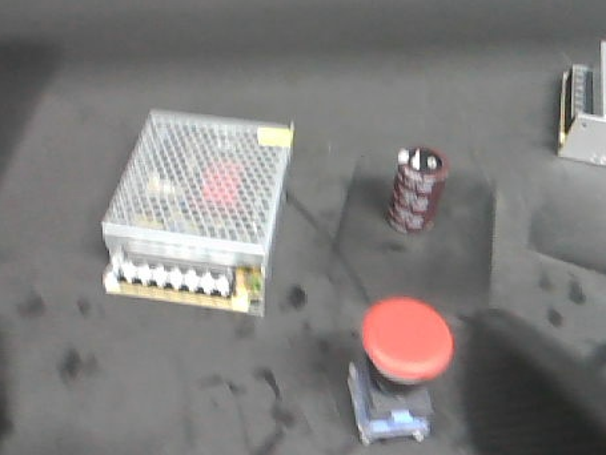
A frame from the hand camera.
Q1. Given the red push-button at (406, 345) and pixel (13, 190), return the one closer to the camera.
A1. The red push-button at (406, 345).

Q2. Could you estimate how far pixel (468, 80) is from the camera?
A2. 54.7 cm.

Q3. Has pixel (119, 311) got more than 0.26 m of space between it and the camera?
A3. Yes.

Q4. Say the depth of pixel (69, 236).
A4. 41.5 cm.

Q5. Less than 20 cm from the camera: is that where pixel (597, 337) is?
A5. No.

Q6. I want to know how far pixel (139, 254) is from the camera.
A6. 37.5 cm.

